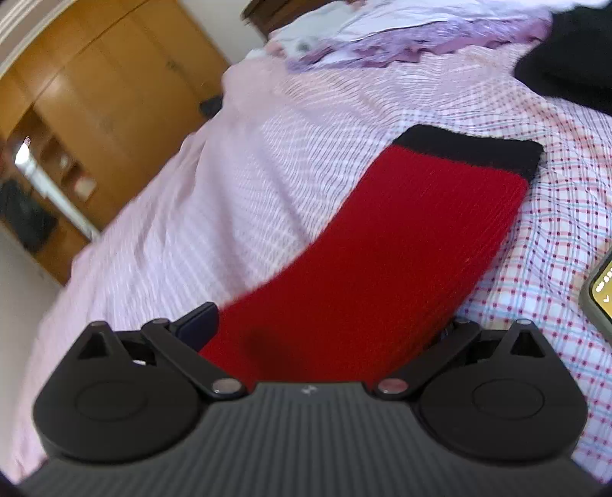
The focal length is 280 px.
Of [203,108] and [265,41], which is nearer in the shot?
[265,41]

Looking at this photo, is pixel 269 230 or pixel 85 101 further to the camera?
pixel 85 101

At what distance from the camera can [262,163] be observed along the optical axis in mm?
324

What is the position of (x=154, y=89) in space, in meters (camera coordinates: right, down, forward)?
(-1.293, -1.254, 1.927)

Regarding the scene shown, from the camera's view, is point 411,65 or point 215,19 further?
point 215,19

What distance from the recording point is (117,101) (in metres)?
1.79

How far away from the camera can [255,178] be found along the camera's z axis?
307 millimetres

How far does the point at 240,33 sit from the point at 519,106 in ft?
7.12

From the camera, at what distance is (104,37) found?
150.7 centimetres

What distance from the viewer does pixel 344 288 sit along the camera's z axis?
145 mm

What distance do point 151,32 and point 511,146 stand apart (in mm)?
2785

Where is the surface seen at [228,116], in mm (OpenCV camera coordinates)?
(-238, -365, 786)

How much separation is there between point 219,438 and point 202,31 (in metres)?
2.83

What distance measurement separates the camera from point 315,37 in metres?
0.66

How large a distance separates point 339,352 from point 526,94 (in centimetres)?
23.4

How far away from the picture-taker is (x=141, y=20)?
1.62m

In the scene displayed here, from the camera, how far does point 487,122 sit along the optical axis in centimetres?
16.4

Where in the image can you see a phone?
(601,294)
